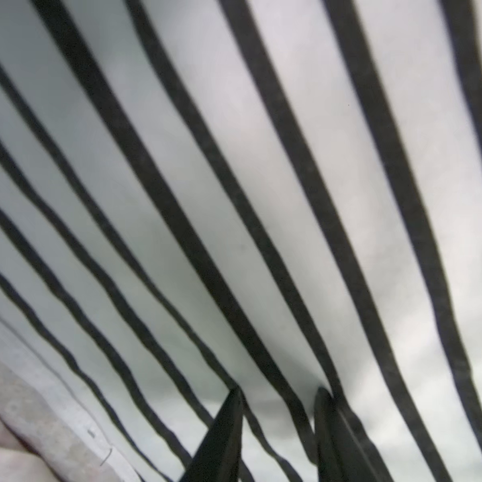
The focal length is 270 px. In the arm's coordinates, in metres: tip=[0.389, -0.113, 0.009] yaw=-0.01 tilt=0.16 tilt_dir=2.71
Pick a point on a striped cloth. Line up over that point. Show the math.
Striped cloth: pixel (283, 198)
Where the gripper would land: (273, 398)
Gap right in the picture ≈ 0.003 m
Gap up in the picture ≈ 0.068 m
Picture right, in the arm's axes = (cos(yaw), sin(yaw)) = (cos(-0.01), sin(-0.01)) = (1.000, -0.010)
Picture up, in the arm's axes = (-sin(yaw), cos(yaw)) = (0.010, 1.000)
Move = gap right × picture right + gap up × picture up = 0.003 × (1.000, -0.010) + 0.068 × (0.010, 1.000) = (0.004, 0.068) m
Goal = tip + move = (0.389, -0.113) + (0.004, 0.068) = (0.393, -0.045) m
Distance to move = √(0.004² + 0.068²) = 0.068 m
Lined up before moving (within 0.02 m)? 0.068 ≥ 0.02, so no
